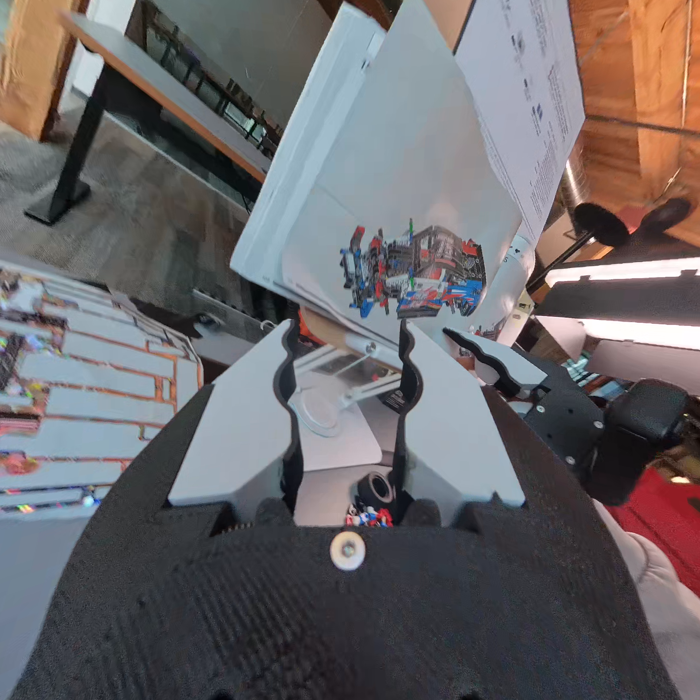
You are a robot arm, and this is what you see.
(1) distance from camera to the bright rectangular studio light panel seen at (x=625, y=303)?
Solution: From where the picture was taken, the bright rectangular studio light panel seen at (x=625, y=303) is about 42.4cm away.
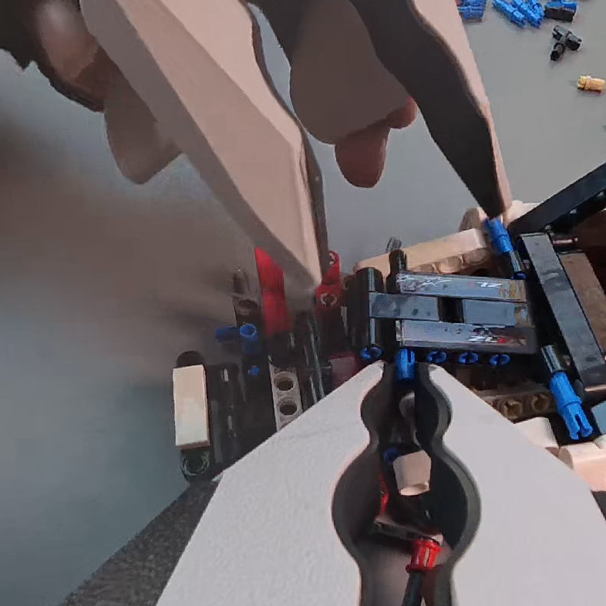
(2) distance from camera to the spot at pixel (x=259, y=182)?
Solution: From where the picture was taken, the spot at pixel (x=259, y=182) is about 12.5cm away.
